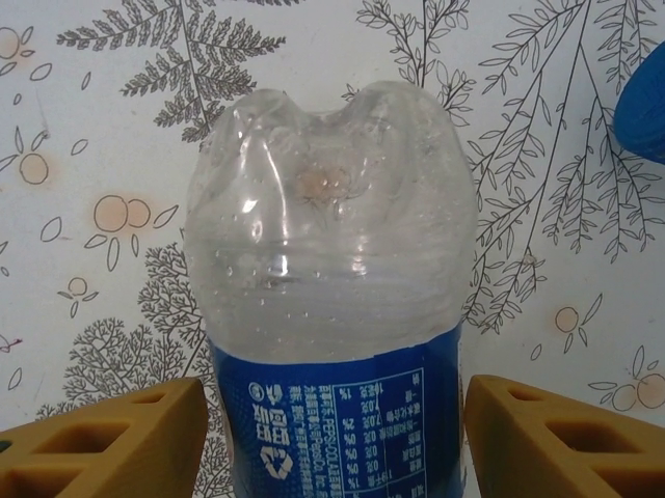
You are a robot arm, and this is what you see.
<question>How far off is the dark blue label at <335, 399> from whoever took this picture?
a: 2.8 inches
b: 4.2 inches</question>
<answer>a</answer>
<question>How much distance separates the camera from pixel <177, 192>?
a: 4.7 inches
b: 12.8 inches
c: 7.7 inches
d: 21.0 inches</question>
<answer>a</answer>
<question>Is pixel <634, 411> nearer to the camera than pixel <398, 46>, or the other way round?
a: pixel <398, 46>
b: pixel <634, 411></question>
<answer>a</answer>
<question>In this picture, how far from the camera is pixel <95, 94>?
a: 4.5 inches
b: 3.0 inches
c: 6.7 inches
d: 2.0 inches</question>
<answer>a</answer>
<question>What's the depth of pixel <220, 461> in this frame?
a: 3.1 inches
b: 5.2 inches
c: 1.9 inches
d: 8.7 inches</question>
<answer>b</answer>
